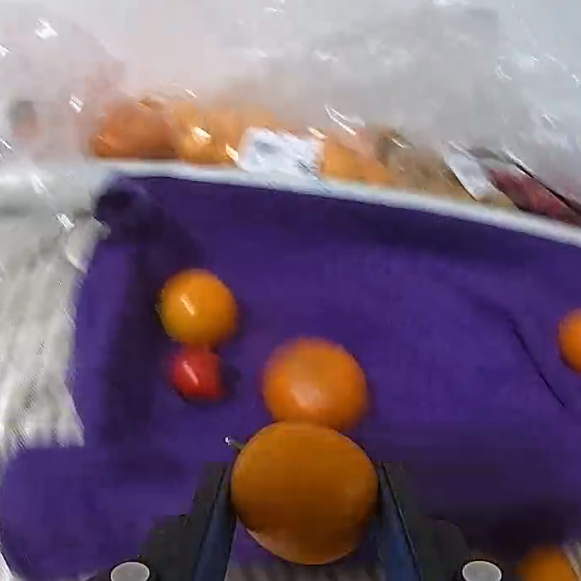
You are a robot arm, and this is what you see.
### Would you mind estimating how wide the small red fruit is? Measure in m. Leave out the unit.
0.021

### camera to the purple towel distance pls
Measure in m. Leave out the unit.
0.311

